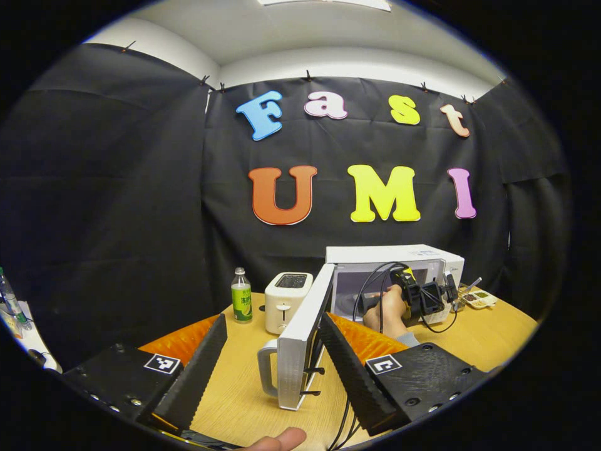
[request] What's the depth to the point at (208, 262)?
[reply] Roughly 0.852 m.
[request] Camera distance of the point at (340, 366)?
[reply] Roughly 0.087 m.
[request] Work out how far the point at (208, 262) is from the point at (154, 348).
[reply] Roughly 0.871 m.
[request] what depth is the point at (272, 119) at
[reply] Roughly 0.898 m.
